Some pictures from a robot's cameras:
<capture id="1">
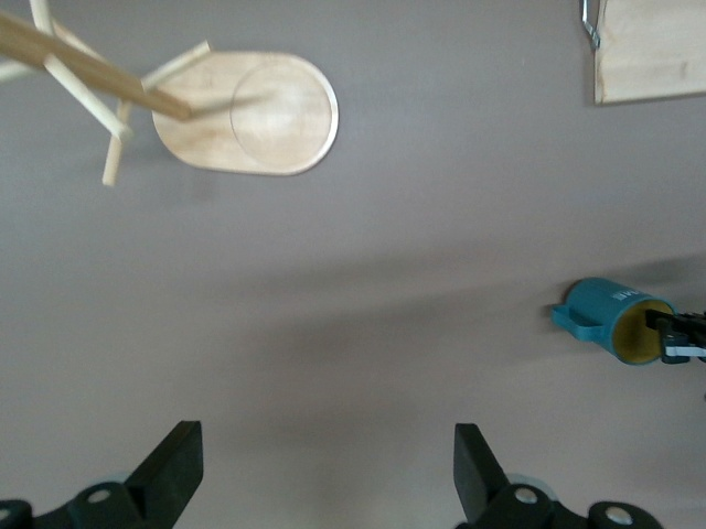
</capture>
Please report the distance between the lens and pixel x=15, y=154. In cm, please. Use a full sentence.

In this image, the depth of pixel x=15, y=154 is roughly 50.9 centimeters.

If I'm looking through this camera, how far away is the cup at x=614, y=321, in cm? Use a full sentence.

In this image, the depth of the cup at x=614, y=321 is roughly 45.2 centimeters.

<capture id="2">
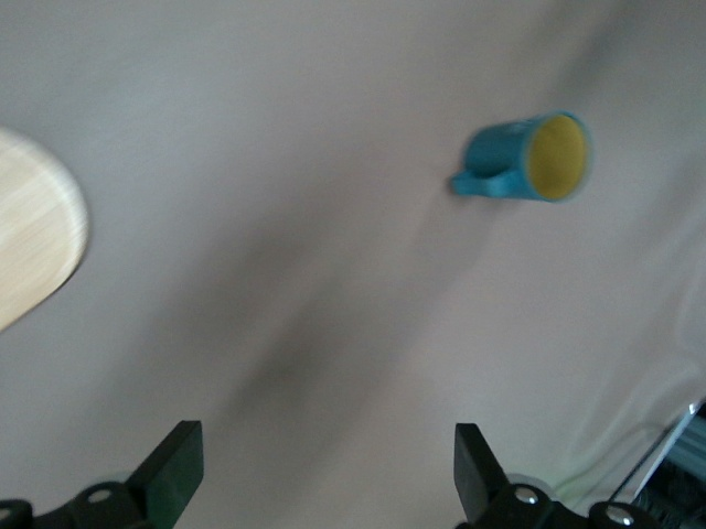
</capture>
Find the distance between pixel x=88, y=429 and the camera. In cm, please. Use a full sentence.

Pixel x=88, y=429 has a depth from the camera of 35.8 centimeters.

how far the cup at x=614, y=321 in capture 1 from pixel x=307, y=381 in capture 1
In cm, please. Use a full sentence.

distance from the cup at x=614, y=321 in capture 1 to pixel x=307, y=381 in capture 1 is roughly 37.6 centimeters

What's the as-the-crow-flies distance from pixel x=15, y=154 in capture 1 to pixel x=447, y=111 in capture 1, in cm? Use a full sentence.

Pixel x=15, y=154 in capture 1 and pixel x=447, y=111 in capture 1 sit about 52.0 centimeters from each other.

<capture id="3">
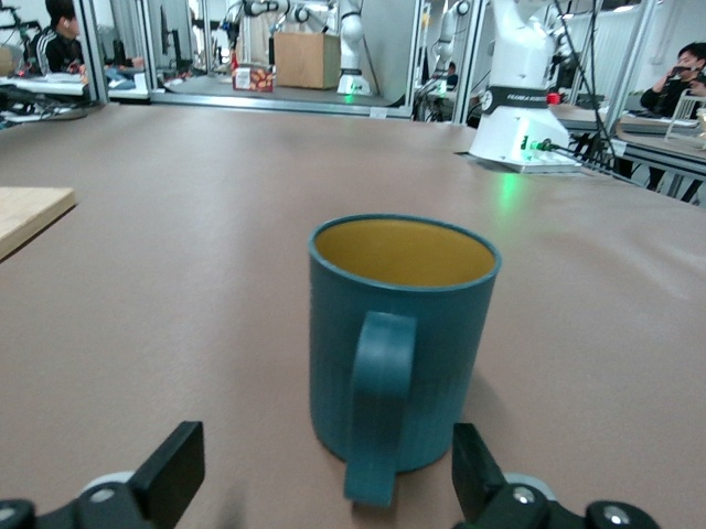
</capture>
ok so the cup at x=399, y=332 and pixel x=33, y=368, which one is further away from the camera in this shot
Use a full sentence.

Out of the cup at x=399, y=332 and pixel x=33, y=368, the one further from the camera is pixel x=33, y=368.

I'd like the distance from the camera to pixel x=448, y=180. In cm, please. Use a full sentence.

The distance from the camera to pixel x=448, y=180 is 70.7 centimeters.

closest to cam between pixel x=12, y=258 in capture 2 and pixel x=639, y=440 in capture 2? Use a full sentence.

Of pixel x=12, y=258 in capture 2 and pixel x=639, y=440 in capture 2, the camera is closer to pixel x=12, y=258 in capture 2.

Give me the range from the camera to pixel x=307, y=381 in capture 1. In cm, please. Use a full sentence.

Pixel x=307, y=381 in capture 1 sits 57.7 centimeters from the camera.

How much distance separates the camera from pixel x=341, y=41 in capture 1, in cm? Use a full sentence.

Relative to the camera, pixel x=341, y=41 in capture 1 sits at a depth of 49.1 centimeters.

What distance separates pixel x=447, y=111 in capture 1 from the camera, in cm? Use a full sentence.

The scene depth at pixel x=447, y=111 in capture 1 is 51.0 centimeters.

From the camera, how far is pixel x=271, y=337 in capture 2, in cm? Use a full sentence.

From the lens, pixel x=271, y=337 in capture 2 is about 40.6 centimeters away.

